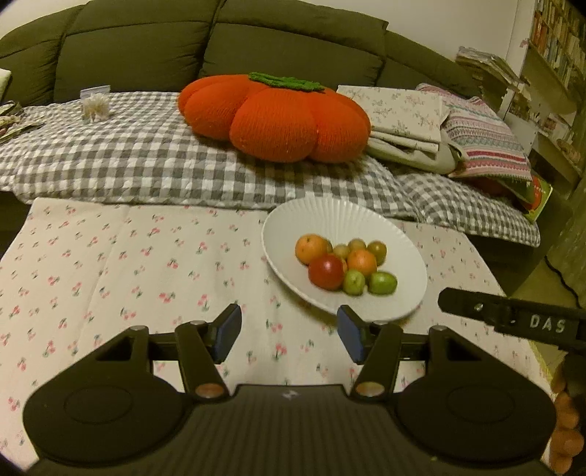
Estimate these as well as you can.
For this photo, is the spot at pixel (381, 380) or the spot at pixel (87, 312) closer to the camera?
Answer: the spot at pixel (381, 380)
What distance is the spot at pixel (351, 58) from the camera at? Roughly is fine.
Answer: 29in
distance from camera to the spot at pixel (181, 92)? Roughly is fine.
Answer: 17in
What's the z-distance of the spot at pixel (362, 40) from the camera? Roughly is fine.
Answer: 28in
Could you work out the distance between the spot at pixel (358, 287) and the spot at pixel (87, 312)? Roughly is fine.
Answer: 12in
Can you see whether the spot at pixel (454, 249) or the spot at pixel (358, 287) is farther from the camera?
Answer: the spot at pixel (454, 249)
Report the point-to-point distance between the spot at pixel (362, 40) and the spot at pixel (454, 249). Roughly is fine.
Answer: 30in
